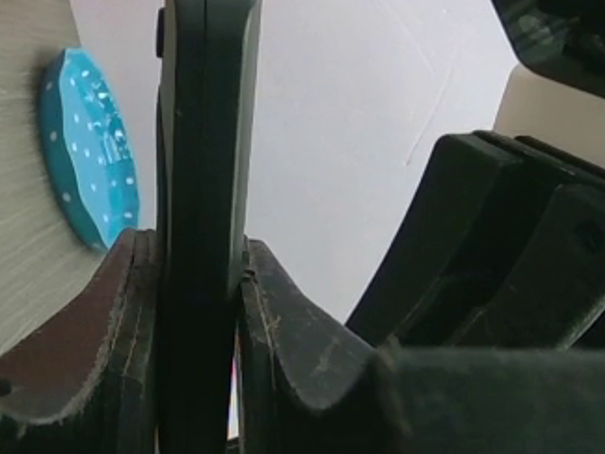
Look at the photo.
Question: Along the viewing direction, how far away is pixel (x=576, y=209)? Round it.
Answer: The z-distance from the camera to pixel (x=576, y=209) is 17 centimeters.

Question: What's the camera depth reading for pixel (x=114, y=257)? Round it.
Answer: The range from the camera to pixel (x=114, y=257) is 12 centimeters.

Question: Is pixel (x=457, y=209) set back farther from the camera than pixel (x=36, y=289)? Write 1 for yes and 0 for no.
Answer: 0

